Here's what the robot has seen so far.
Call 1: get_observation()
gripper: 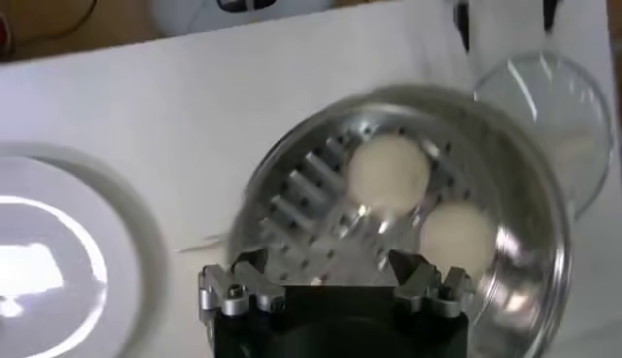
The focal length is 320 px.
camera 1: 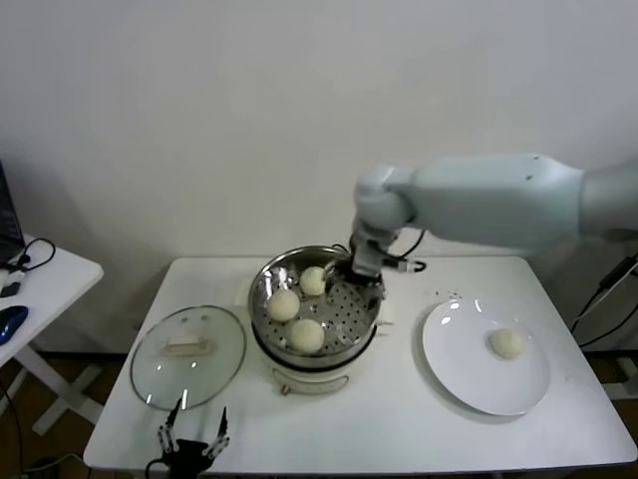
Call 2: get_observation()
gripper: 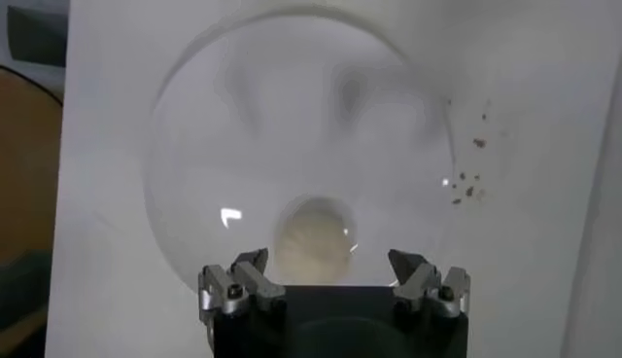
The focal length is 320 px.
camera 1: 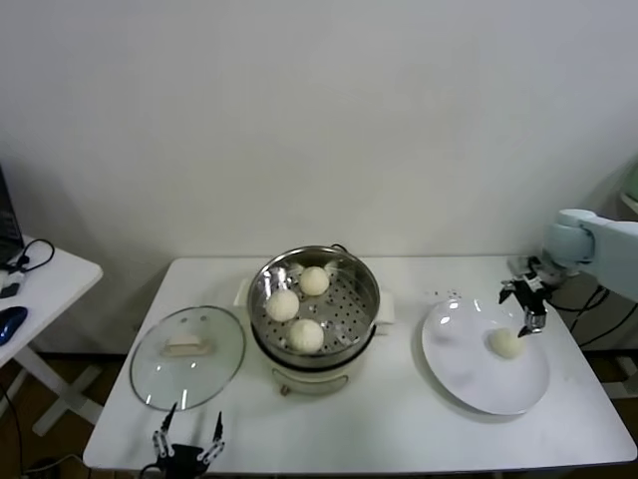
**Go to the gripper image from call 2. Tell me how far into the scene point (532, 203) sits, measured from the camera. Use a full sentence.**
The estimated depth of point (532, 203) from the camera is 14.8 inches.

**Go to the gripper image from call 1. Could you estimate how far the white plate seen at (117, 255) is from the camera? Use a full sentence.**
The white plate seen at (117, 255) sits 15.9 inches from the camera.

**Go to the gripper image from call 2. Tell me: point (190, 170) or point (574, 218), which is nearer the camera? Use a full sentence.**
Checking point (190, 170) against point (574, 218), the one with less depth is point (190, 170).

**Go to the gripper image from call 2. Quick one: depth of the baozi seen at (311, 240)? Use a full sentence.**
The camera is separated from the baozi seen at (311, 240) by 14.0 inches.

